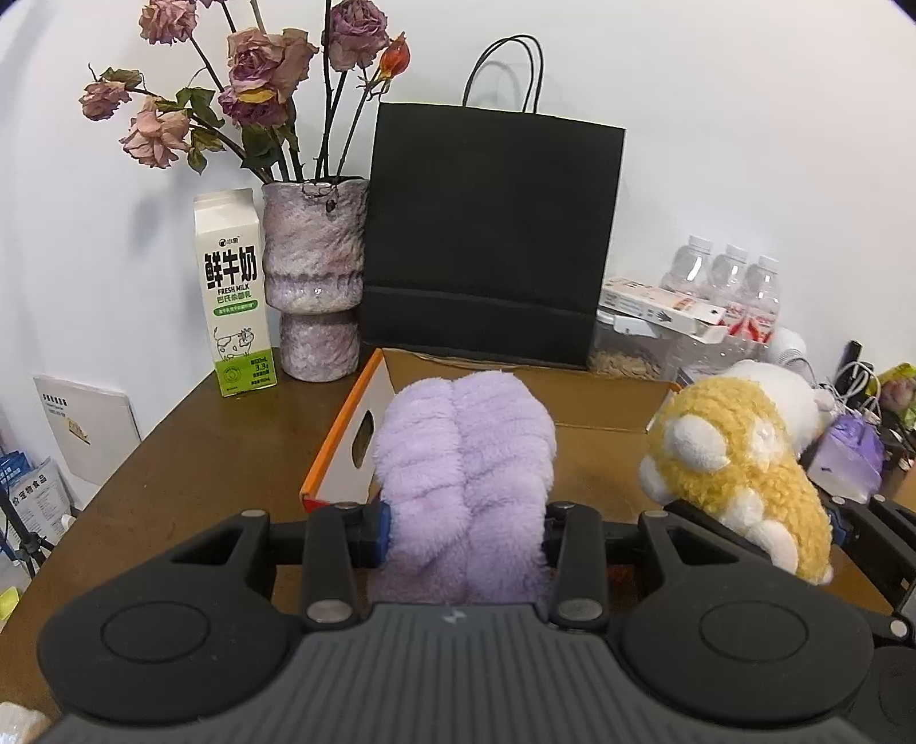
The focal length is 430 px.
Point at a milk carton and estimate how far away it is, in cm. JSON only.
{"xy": [227, 228], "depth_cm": 38.0}
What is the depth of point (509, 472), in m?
0.110
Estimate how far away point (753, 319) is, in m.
0.485
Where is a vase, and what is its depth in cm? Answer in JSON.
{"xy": [313, 244], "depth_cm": 41.4}
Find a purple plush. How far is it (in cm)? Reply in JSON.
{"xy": [465, 450], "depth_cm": 11.9}
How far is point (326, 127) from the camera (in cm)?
34.5
